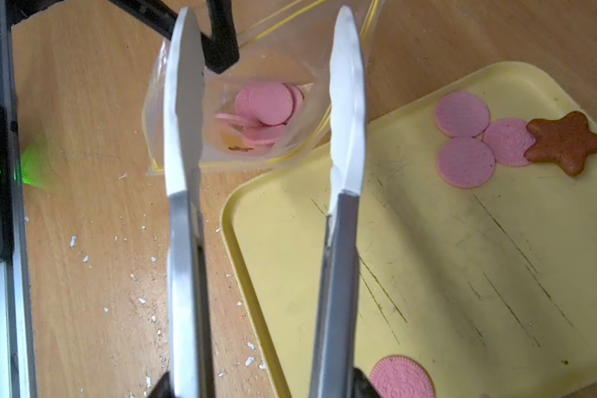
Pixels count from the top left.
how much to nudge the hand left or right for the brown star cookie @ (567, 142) Right by 23.8 cm
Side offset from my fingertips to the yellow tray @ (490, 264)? Right by 17.5 cm
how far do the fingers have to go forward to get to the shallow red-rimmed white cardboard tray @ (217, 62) Not in frame
